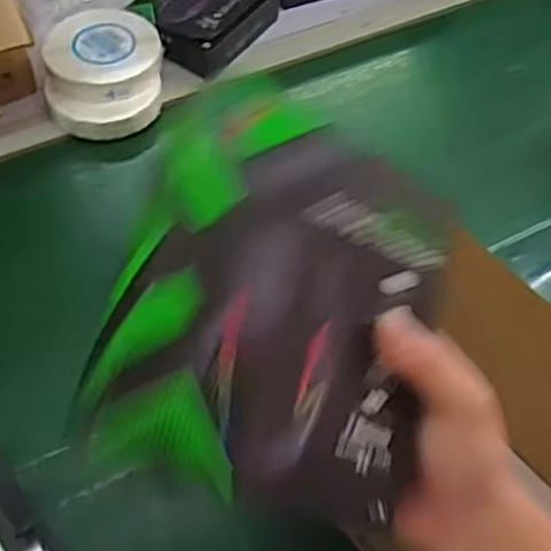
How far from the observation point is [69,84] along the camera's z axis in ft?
2.991

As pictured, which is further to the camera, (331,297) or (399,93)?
(399,93)

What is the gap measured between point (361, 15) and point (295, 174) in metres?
0.869

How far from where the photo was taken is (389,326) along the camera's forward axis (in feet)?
1.139

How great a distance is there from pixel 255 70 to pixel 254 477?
806 millimetres

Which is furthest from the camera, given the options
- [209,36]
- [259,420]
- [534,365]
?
[209,36]

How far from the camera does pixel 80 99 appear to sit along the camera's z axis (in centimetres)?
91.1

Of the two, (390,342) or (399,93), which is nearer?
(390,342)

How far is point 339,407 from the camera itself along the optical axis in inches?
13.14

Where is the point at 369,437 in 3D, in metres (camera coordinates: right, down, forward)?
(0.045, 0.078, 0.338)

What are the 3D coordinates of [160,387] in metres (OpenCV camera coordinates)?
(-0.048, 0.047, 0.294)

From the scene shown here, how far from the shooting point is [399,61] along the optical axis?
1.027m

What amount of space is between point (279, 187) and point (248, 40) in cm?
73.8

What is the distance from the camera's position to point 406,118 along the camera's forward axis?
3.254 feet

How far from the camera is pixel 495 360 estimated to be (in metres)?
0.645

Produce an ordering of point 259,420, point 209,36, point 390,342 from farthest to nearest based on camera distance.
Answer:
point 209,36
point 390,342
point 259,420

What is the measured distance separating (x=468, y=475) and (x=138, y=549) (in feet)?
1.416

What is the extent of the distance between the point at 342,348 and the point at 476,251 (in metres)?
0.313

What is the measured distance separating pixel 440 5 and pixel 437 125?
0.272 m

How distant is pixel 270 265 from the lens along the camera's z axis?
1.078 feet

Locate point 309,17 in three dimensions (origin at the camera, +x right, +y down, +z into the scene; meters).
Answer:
(0.054, -0.410, 1.102)

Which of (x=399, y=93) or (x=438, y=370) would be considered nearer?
(x=438, y=370)

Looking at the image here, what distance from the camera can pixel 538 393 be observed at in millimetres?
630
